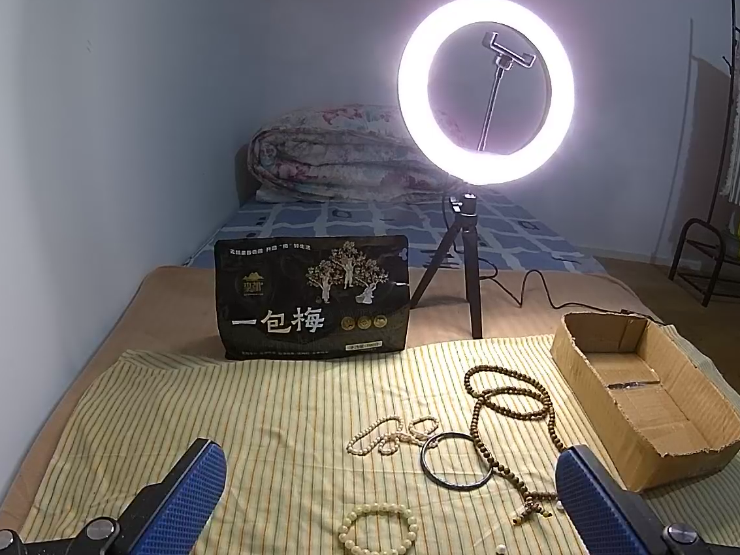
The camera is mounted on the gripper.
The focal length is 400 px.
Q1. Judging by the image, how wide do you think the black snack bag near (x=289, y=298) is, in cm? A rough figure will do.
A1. about 15 cm

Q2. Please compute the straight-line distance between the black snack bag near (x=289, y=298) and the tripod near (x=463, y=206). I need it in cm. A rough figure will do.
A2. about 26 cm

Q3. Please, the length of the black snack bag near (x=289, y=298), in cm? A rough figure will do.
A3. about 23 cm

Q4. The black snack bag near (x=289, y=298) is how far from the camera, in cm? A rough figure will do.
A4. about 47 cm

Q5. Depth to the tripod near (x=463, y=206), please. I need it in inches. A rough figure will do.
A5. about 21 in

